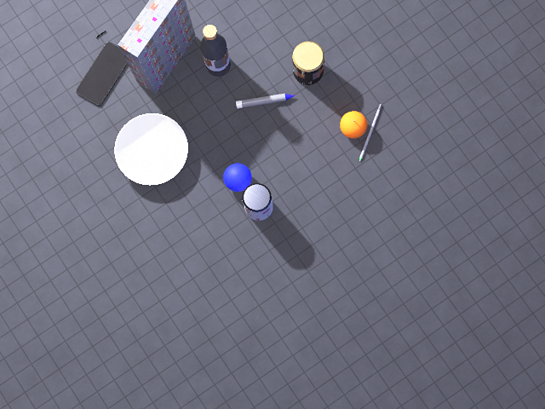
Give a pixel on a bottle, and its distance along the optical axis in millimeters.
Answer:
(215, 52), 2313 millimeters

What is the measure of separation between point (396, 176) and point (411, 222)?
115 mm

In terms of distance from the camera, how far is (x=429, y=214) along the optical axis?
2.388 meters

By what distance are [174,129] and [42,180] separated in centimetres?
33.9

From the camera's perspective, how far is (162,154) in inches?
95.61

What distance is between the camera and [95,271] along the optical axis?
7.826 feet

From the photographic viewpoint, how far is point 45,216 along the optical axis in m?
2.413

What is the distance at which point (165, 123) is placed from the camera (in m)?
2.422

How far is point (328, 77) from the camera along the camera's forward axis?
2.456 m

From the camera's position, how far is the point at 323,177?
2.411 meters

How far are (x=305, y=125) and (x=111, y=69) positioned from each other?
1.607 feet

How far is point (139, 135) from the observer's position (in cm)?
243.4

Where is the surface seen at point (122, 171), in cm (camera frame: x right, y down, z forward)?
(-35.2, -7.7, 238.6)

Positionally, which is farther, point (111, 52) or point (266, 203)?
point (111, 52)

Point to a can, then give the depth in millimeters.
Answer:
(257, 201), 2281 millimeters

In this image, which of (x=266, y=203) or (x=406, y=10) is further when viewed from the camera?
(x=406, y=10)

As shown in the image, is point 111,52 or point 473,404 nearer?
point 473,404

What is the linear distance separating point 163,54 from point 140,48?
14.4cm

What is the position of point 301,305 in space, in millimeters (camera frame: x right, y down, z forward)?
(68, 233, 2357)
